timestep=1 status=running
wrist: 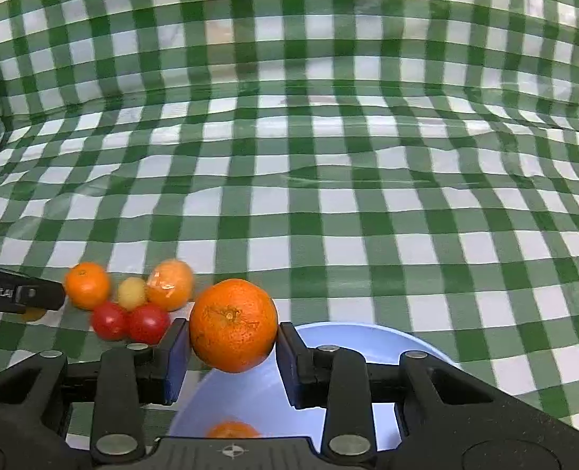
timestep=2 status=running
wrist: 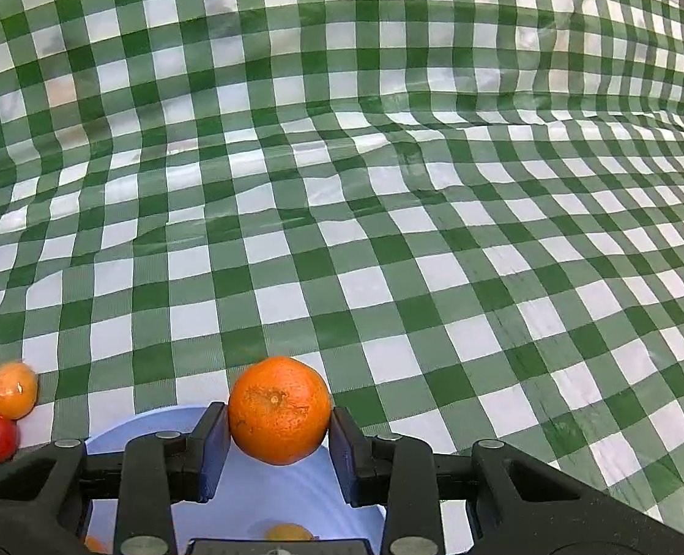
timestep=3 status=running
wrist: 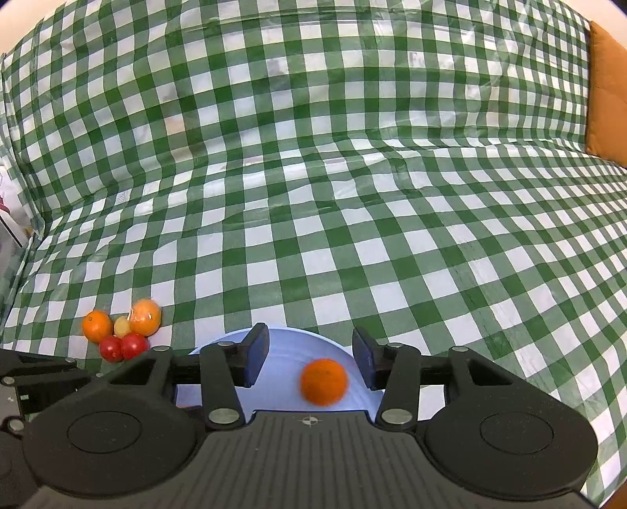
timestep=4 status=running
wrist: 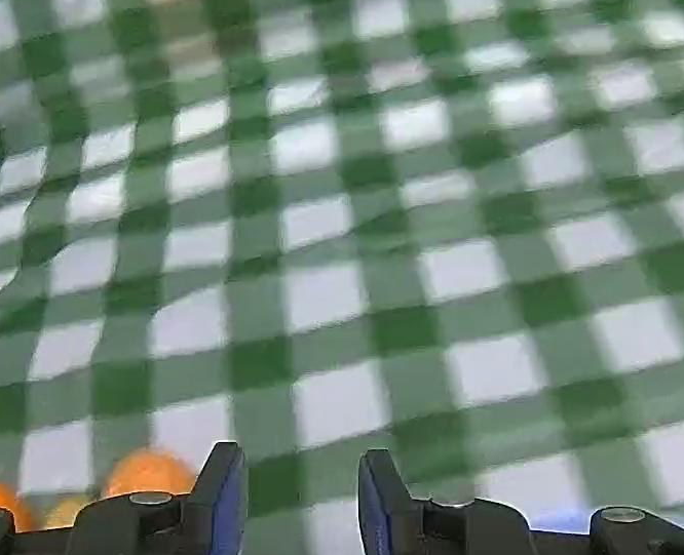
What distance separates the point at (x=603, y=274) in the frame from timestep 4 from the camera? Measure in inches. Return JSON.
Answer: {"estimate_in": 12.5}
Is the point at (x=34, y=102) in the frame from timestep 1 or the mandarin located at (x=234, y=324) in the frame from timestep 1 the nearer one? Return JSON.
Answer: {"estimate": "mandarin located at (x=234, y=324) in the frame from timestep 1"}
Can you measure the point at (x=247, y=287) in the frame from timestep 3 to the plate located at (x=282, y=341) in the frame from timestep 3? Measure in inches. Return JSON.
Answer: {"estimate_in": 3.3}
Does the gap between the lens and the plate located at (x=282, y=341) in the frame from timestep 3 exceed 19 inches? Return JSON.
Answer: {"estimate": false}
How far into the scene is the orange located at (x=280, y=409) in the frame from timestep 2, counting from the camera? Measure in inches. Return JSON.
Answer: {"estimate_in": 5.1}
